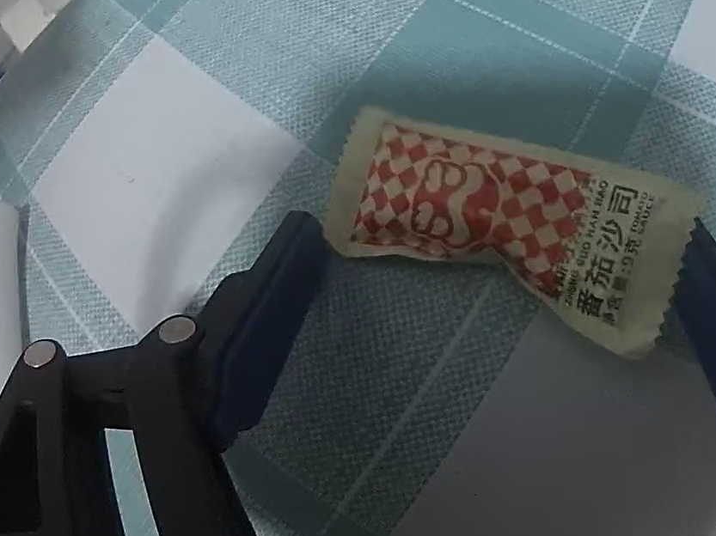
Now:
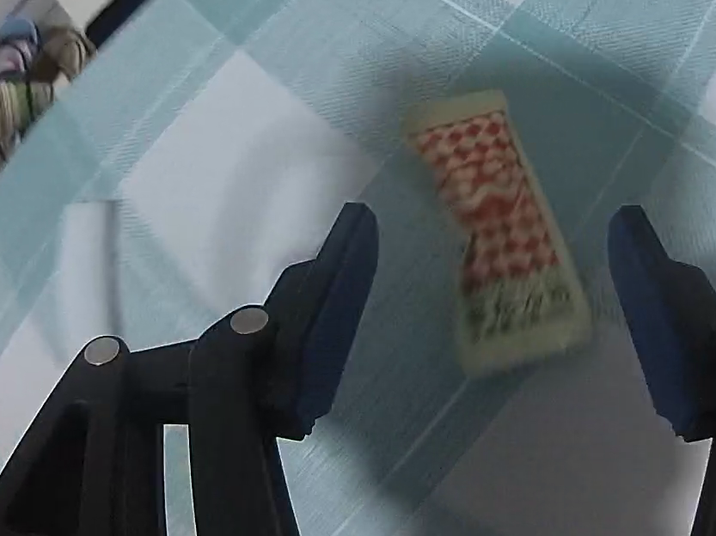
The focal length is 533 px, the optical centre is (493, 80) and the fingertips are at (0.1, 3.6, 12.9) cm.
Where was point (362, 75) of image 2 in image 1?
[284, 47]
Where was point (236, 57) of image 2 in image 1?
[152, 44]
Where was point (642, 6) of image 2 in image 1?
out of view
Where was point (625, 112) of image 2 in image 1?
[585, 64]
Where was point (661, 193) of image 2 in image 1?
[640, 149]
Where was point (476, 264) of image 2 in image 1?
[423, 244]
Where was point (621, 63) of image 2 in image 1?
[577, 13]
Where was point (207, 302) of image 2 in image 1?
[117, 314]
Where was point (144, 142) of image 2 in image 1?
[57, 140]
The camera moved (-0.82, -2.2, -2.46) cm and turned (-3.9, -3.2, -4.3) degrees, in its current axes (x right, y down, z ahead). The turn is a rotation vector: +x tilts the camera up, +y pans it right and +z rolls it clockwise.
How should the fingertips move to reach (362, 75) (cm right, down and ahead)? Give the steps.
Match in image 1: (284, 47)
Lens distortion: small
With the camera's turn undone = (284, 47) rotated by (3.9, 3.2, 4.3) degrees = (321, -3)
Shift in y = -3 - 75 = -78 px
Pixels from centre = -3 - 80 = -83 px
Depth = (focal length × move down - pixels from centre × move ahead) / shift = (533 × (-2.2) - (-83) × (-2.46)) / (-78) = (-1172.6 - 204.18) / (-78) = -1376.78 / (-78) = 17.7 cm
Right of the camera = (x - centre x) × depth / focal length = (362 - 493) × 17.7 / 533 = -4.4 cm
Down from the camera = (y - centre y) × depth / focal length = (75 - 80) × 17.7 / 533 = -0.2 cm
From the fingertips = (right, down, depth) - fingertips = (-4.4, -0.2, 17.7) - (0.1, 3.6, 12.9) = (-4.5, -3.8, 4.8) cm
Between the fingers? no
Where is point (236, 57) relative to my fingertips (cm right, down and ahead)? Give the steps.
Match in image 1: (152, 44)
Lens distortion: too large to triangulate
Estimated depth ≈ 17.7 cm
Right of the camera ≈ -9.3 cm
Down from the camera ≈ -0.8 cm
From the fingertips = (right, down, depth) - fingertips = (-9.3, -0.8, 17.7) - (0.1, 3.6, 12.9) = (-9.4, -4.4, 4.8) cm
Between the fingers? no
